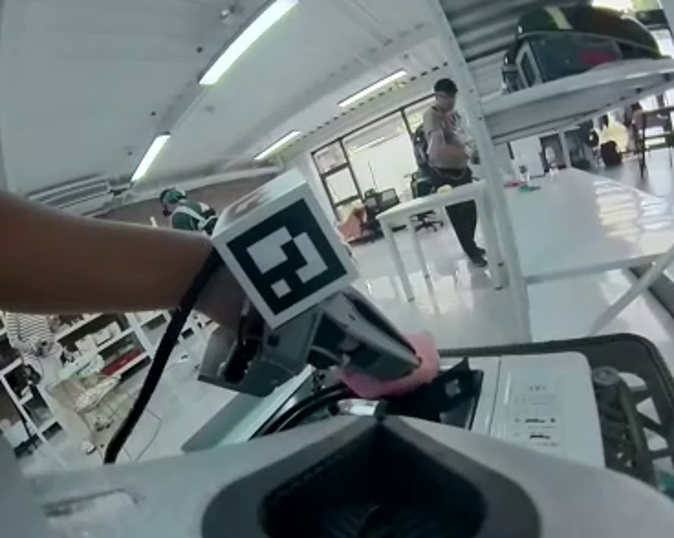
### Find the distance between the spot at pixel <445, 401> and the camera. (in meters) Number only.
0.21

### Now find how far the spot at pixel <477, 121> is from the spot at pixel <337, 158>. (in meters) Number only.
5.06

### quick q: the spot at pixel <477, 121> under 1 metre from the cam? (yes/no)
Yes

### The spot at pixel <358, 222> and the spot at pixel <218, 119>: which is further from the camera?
spot at pixel <358, 222>

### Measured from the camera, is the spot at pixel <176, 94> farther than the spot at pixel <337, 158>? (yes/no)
No

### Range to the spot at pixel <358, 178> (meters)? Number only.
5.15

